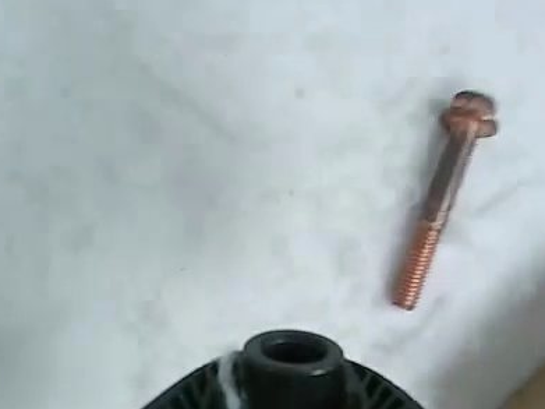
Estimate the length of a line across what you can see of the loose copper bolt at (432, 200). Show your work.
Real span ≈ 6.9 cm
Edge pixels: (389, 295), (482, 94)
Span in the image = √((482 − 389)² + (295 − 94)²) = 221 px
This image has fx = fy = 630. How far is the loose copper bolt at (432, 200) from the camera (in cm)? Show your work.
Distance = focal length × real span / span in the image = 630 × 6.9 / 221 = 19.7 cm
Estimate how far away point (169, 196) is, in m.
0.185
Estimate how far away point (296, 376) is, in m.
0.114
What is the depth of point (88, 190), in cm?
18.1
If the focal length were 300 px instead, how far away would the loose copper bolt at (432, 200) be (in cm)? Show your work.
Distance = focal length × real span / span in the image = 300 × 6.9 / 221 = 9.4 cm
